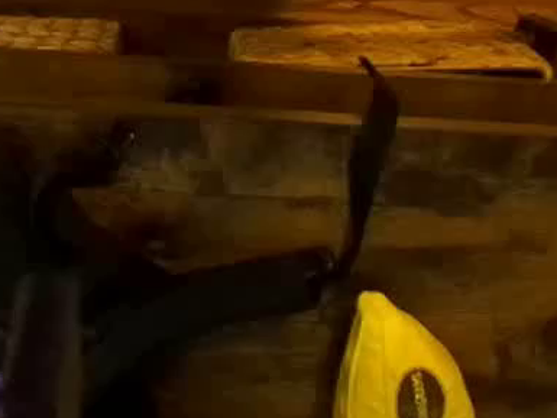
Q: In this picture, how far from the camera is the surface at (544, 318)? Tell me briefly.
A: The depth of the surface at (544, 318) is 0.713 m.
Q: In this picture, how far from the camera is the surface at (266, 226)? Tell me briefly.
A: The depth of the surface at (266, 226) is 0.678 m.
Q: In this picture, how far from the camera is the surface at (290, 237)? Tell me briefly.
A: The depth of the surface at (290, 237) is 0.681 m.
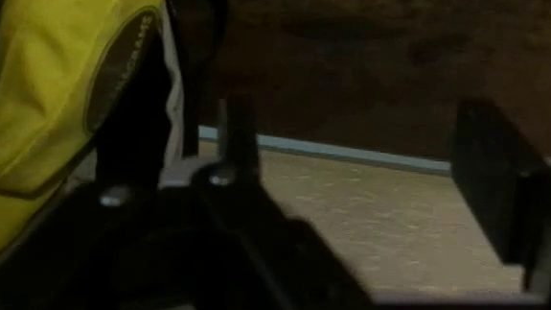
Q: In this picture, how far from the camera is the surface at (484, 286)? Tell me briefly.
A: The depth of the surface at (484, 286) is 0.317 m.
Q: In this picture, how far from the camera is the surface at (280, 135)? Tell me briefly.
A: The depth of the surface at (280, 135) is 0.358 m.
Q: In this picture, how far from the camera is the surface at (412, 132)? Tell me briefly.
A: The depth of the surface at (412, 132) is 0.349 m.
